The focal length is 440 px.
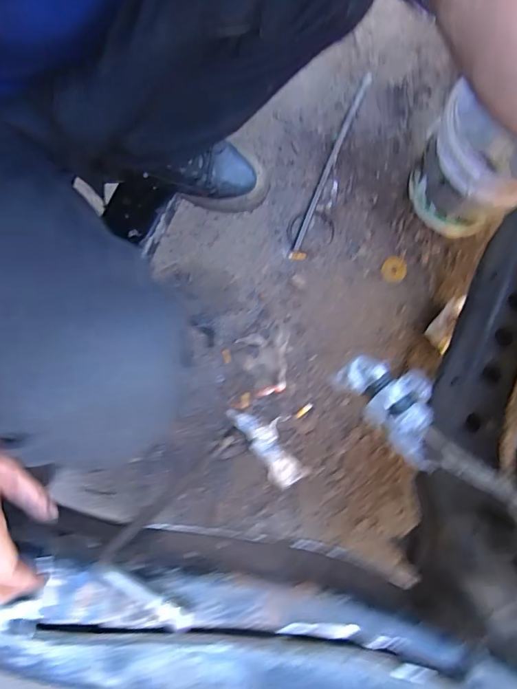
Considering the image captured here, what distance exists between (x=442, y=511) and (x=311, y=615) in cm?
25.4

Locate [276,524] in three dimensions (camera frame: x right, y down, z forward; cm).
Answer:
(3.9, 38.5, 93.5)

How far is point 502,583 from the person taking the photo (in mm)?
440

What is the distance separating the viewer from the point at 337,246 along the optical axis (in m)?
1.055

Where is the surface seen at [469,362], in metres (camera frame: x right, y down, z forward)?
(0.328, 0.028, 0.678)

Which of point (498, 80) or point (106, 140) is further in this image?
point (106, 140)

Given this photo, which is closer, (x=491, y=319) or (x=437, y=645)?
(x=437, y=645)

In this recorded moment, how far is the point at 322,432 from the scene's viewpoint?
3.133 feet

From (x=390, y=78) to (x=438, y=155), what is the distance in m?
0.373

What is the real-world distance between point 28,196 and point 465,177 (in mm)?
805

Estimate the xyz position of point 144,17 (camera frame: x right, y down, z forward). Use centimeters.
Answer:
(-8.7, -24.9, 33.2)

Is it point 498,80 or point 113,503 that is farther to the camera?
point 113,503

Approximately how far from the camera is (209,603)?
408 mm

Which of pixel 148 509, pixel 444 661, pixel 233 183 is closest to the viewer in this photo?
pixel 444 661

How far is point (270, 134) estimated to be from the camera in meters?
1.102

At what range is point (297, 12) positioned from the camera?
304 mm

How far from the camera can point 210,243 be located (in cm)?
104.9

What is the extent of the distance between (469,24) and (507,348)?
18.95 inches

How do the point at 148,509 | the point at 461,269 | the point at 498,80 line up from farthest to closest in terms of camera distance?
the point at 461,269 > the point at 148,509 > the point at 498,80

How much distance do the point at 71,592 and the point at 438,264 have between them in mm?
984

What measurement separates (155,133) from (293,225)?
618 mm

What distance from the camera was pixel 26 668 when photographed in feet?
1.322

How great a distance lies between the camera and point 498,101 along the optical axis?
322mm
